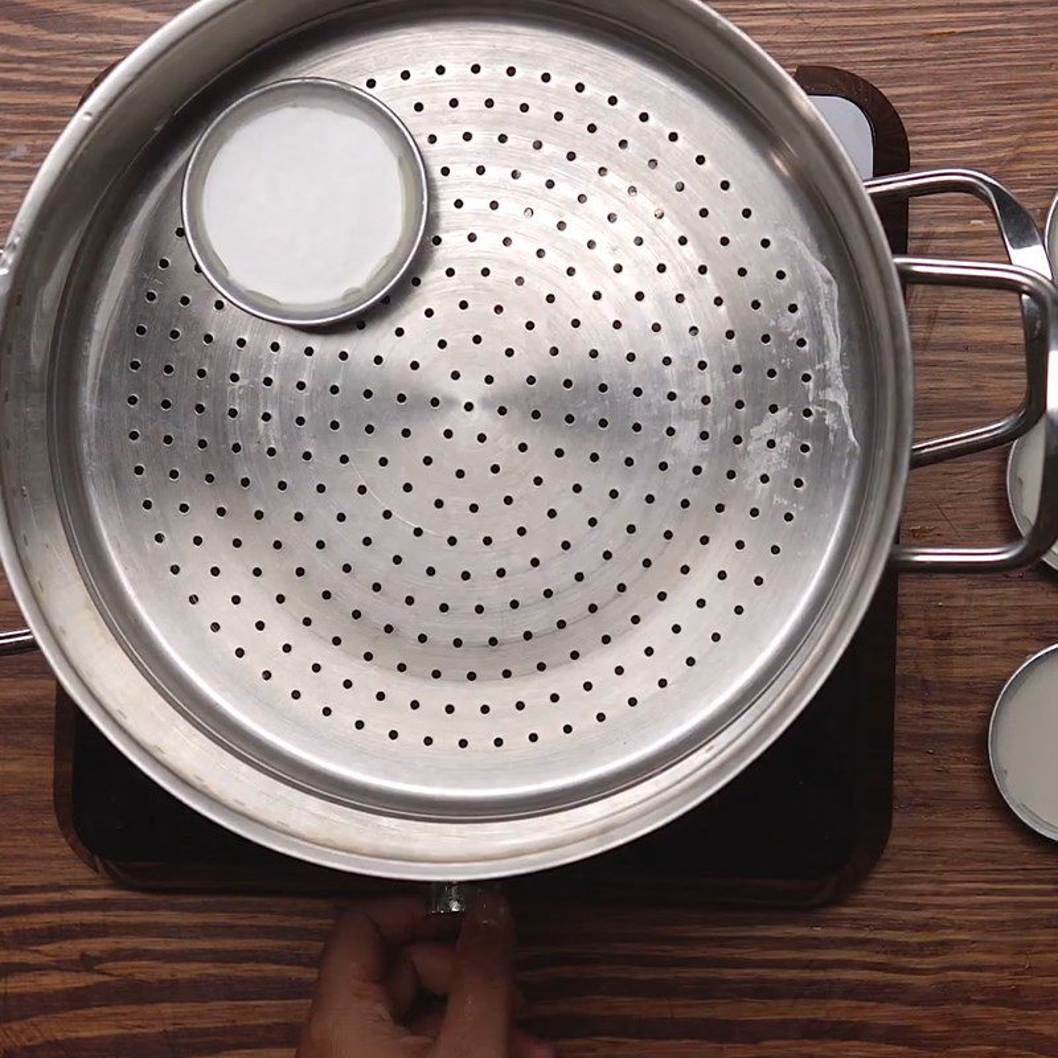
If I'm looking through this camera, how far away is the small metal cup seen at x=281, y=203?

Depth: 51.5cm.

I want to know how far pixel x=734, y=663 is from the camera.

It's 52.2cm away.

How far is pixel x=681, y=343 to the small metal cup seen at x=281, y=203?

roughly 12.9cm

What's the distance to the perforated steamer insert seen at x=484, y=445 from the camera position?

52.1cm, roughly.

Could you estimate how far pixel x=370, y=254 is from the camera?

The depth is 51.5cm.

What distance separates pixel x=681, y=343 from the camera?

That's 51.9cm.

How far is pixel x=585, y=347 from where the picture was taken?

Around 51.9cm.

